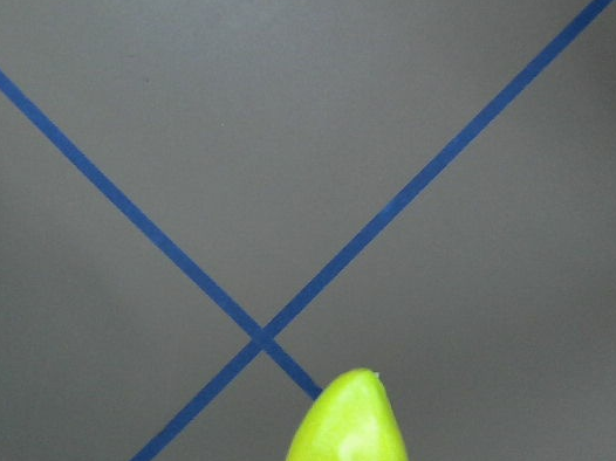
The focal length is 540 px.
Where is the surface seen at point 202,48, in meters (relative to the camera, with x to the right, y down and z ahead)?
(-0.075, -0.129, 0.377)

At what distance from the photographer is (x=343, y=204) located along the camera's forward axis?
375 mm

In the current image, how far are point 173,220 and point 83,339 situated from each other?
10.3cm

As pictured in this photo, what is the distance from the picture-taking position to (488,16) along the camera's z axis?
0.38m

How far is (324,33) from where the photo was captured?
1.241 feet

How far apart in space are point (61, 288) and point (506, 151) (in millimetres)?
323

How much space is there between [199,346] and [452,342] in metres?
0.17

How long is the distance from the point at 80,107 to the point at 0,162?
0.07 metres

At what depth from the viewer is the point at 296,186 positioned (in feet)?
1.23

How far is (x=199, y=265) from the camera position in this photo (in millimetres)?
373

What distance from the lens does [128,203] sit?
374 mm

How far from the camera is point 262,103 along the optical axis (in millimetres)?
377

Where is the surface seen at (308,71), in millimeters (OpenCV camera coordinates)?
(0, -112, 377)

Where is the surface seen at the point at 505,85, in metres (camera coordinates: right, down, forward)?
(0.137, -0.101, 0.378)

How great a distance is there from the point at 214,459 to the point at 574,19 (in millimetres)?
394

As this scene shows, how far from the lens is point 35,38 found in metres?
0.38

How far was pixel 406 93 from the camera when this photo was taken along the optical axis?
1.239 ft
